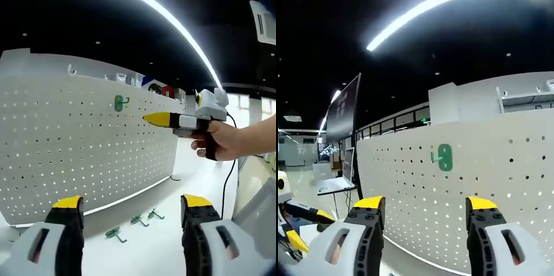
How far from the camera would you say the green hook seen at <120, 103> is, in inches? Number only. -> 12.5
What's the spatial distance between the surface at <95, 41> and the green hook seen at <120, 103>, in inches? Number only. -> 101.7
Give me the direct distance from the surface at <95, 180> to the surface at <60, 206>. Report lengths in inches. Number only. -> 9.5
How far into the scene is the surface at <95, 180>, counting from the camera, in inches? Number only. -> 11.7
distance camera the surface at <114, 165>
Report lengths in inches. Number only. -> 13.2
